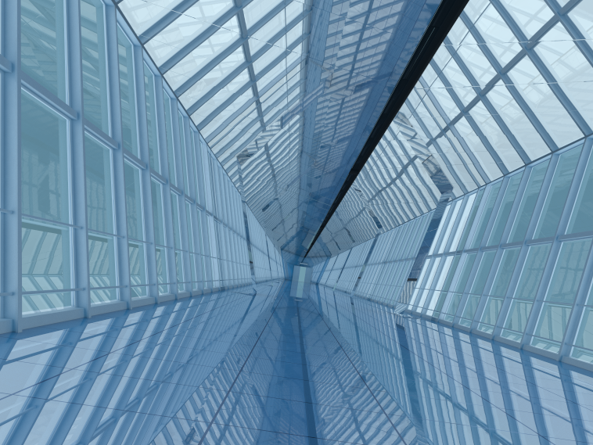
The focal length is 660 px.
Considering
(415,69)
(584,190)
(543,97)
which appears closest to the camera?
(415,69)

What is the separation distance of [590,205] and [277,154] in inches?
791

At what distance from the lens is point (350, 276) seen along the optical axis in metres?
60.7

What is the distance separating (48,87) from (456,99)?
81.0 feet

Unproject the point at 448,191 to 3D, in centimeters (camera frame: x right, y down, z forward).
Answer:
(531, -108, 2344)

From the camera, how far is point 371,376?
643 centimetres

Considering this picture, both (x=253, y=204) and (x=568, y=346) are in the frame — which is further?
(x=253, y=204)

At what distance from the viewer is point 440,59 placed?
8.14 meters

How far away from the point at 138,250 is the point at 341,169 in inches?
336

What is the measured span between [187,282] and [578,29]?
35.3 feet

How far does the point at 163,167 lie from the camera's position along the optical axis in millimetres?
14208

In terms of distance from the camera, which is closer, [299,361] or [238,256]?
[299,361]

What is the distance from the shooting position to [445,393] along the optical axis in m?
6.01

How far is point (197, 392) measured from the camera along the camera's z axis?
448 cm

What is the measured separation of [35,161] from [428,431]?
26.6 m

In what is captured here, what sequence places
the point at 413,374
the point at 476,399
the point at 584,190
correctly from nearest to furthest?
the point at 476,399
the point at 413,374
the point at 584,190

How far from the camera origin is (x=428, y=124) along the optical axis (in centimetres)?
1218

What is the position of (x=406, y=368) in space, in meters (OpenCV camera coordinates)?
(1.15, 1.46, 7.47)

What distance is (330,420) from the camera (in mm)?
4220

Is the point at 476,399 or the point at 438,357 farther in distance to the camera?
the point at 438,357

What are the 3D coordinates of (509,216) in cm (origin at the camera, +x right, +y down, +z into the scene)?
(573, -17, 1813)

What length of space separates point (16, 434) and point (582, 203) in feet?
110

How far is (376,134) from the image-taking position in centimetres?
1365
